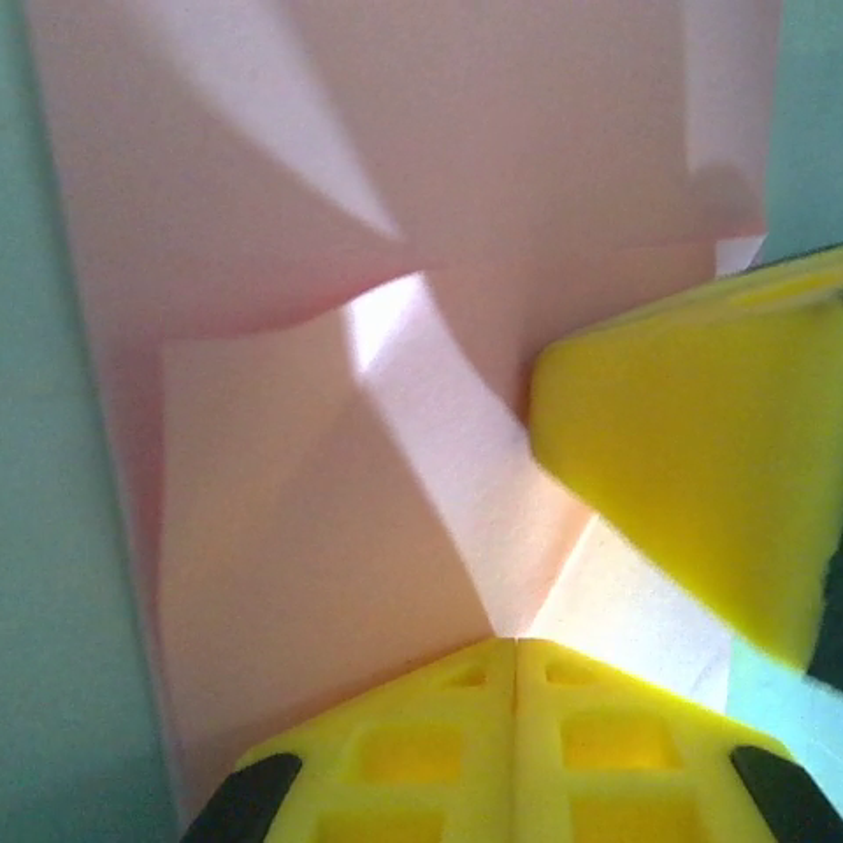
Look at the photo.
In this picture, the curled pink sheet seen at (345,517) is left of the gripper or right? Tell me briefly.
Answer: Measured against the claw, the curled pink sheet seen at (345,517) lies left.
